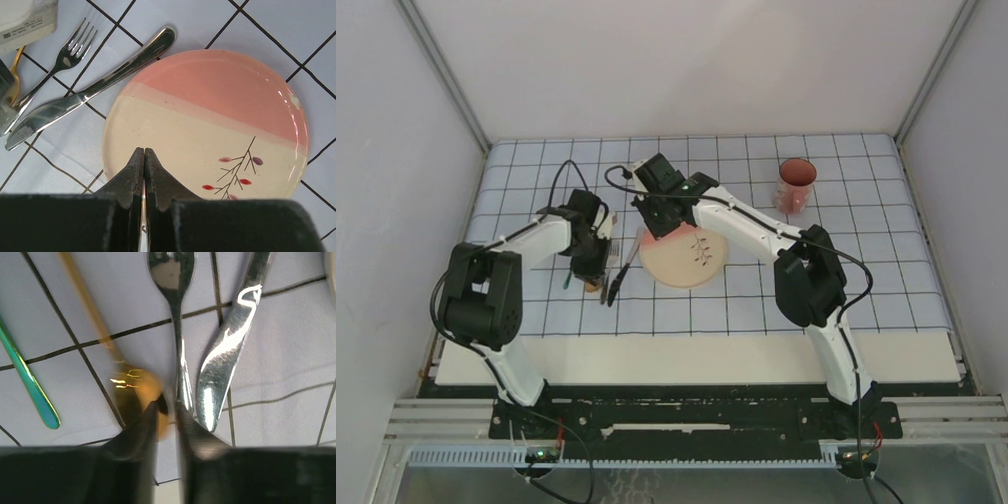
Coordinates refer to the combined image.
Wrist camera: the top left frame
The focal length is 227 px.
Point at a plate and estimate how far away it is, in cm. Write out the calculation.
Location: (206, 126)
Endpoints: (113, 104), (309, 142)
Apparent span = sqrt((309 - 113)^2 + (142 - 104)^2) = 200 px
Real span ≈ 20.0 cm
Distance = focal length * real span / apparent span = 227 * 20.0 / 200 = 22.7 cm
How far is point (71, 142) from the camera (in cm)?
25.4
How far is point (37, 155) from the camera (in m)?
0.261
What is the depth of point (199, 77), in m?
0.218
